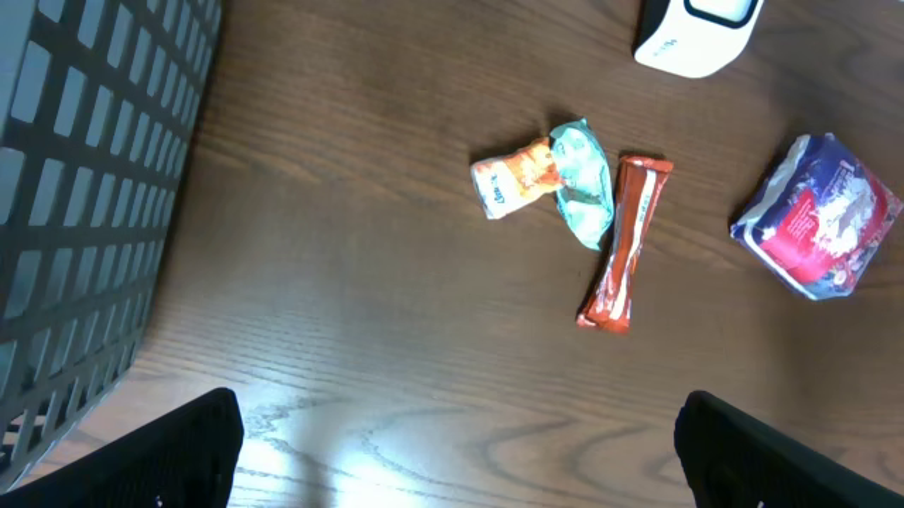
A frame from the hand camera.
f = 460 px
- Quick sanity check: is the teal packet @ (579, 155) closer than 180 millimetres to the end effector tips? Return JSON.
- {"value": false}
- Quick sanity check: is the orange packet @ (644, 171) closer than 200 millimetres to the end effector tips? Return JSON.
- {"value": false}
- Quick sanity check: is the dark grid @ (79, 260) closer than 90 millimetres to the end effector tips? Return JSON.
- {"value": false}
